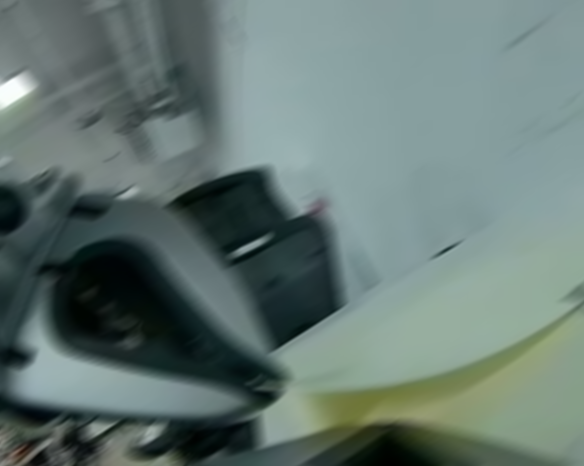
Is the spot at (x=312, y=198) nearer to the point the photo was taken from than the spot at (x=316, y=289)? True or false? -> False
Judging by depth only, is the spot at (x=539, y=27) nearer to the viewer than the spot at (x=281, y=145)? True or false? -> True
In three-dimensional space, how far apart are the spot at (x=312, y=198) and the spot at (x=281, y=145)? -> Around 47.1 cm, point to point.
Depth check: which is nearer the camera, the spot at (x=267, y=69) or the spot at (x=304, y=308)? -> Closer: the spot at (x=304, y=308)
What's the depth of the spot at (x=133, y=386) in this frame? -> 9.7 cm, roughly.
